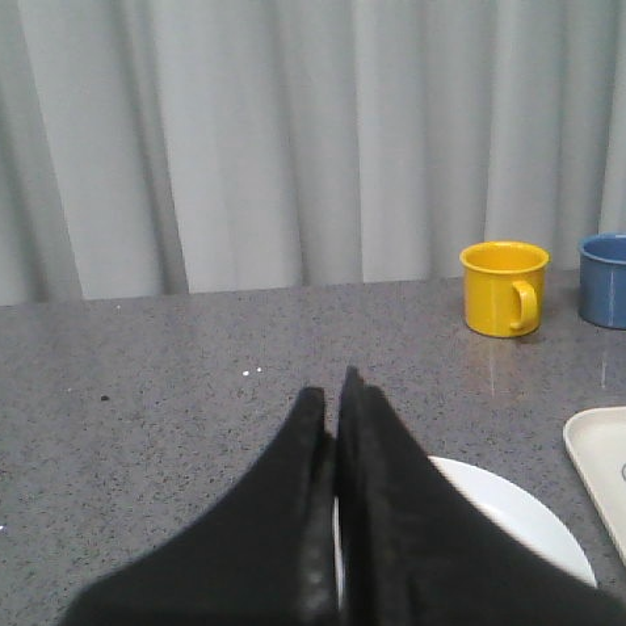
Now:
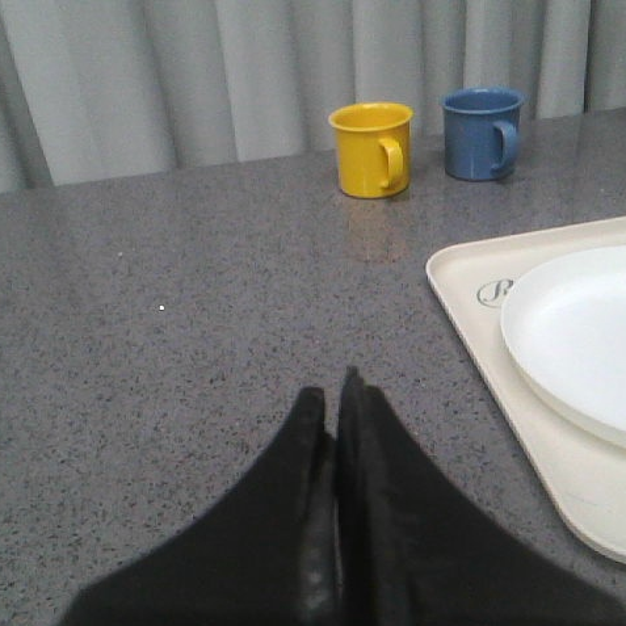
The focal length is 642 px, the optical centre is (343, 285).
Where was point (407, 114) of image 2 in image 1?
[543, 258]
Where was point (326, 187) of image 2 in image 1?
[450, 319]
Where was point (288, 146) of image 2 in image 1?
[412, 270]
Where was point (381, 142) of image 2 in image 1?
[514, 285]
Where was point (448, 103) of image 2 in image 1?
[586, 248]
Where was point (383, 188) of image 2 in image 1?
[513, 329]
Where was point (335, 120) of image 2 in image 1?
[465, 257]
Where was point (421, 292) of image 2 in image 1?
[557, 457]
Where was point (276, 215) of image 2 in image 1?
[399, 347]
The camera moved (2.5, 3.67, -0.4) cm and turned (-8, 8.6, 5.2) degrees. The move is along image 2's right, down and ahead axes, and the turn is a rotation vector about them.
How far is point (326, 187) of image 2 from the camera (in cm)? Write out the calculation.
Match in image 1: (450, 319)
Lens distortion: small
With the camera's turn undone = (450, 319) rotated by (8, -8.6, -5.2) degrees = (351, 224)
Parallax in y = 224 - 187 = 37 px
Pixels from centre = 224 - 285 = -61 px
Depth = (focal length * move down - pixels from centre * move ahead) / parallax = (642 * 3.67 - (-61) * (-0.4)) / 37 = (2356.14 - 24.4) / 37 = 2331.74 / 37 = 63.0 cm
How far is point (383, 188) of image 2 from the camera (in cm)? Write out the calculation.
Match in image 1: (513, 329)
Lens distortion: small
With the camera's turn undone = (513, 329) rotated by (8, -8.6, -5.2) degrees = (412, 228)
Parallax in y = 228 - 188 = 40 px
Pixels from centre = 228 - 285 = -57 px
Depth = (focal length * move down - pixels from centre * move ahead) / parallax = (642 * 3.67 - (-57) * (-0.4)) / 40 = (2356.14 - 22.8) / 40 = 2333.34 / 40 = 58.3 cm
